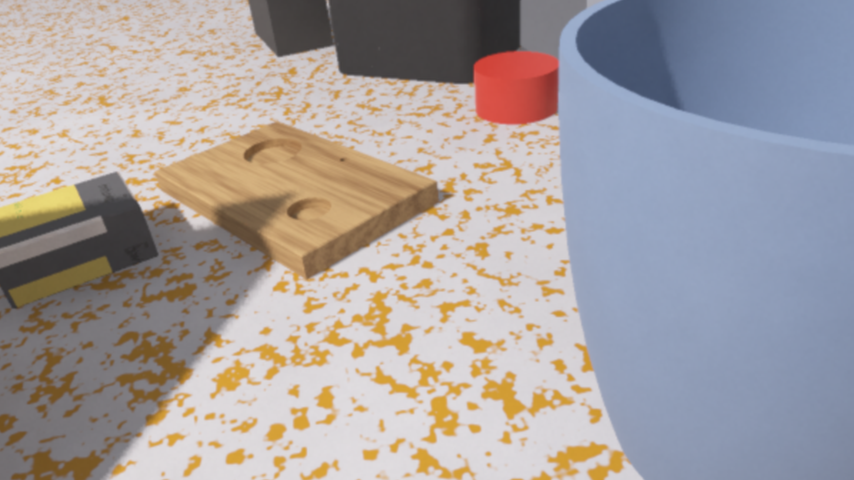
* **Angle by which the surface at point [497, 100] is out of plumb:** 0 degrees
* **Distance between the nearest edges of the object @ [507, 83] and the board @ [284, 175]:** 3 in
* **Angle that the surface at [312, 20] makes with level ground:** 90 degrees
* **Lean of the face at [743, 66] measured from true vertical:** 4 degrees
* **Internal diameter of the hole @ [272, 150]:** 1 in
